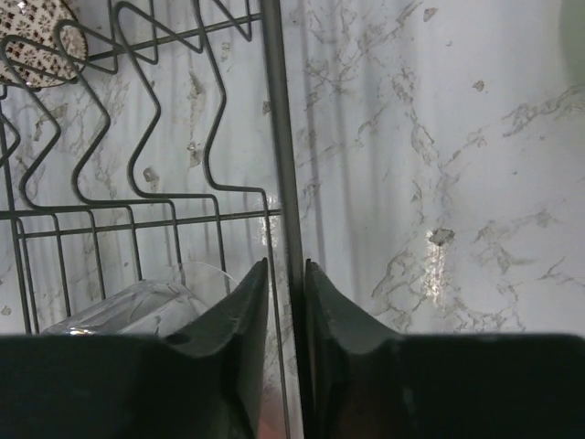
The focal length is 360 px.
To reach the dish rack at x=112, y=37, the hand has to go left.
Along where the gripper points, the separation between its tips and the dish rack at x=112, y=37 is 175 mm.
